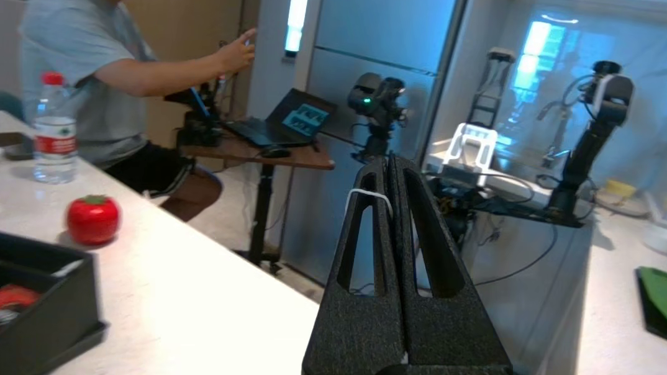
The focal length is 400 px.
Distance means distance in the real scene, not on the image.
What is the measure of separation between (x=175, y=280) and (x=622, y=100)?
3.606ft

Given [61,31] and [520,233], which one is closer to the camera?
[61,31]

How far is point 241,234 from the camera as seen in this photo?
2264mm

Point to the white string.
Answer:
(367, 193)

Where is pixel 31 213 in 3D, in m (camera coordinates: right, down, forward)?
(-0.503, 0.044, 0.689)

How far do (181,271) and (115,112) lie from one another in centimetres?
86.0

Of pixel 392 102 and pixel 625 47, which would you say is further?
pixel 625 47

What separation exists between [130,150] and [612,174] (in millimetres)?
1871

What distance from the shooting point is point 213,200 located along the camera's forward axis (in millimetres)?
1541

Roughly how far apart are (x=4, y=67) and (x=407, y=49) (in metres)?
1.830

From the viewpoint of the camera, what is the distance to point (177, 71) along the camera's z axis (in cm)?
108.1

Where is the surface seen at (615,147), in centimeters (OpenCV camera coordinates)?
(117.6, -16.8, 159.0)

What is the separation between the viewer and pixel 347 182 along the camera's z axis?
1.721 metres

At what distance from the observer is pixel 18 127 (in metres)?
1.021

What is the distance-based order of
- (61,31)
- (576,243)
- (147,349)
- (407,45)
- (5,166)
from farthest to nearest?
1. (407,45)
2. (576,243)
3. (61,31)
4. (5,166)
5. (147,349)

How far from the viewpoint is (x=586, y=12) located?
5.135 feet

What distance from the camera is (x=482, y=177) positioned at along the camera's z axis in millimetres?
1236

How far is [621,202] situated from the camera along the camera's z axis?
52.61 inches
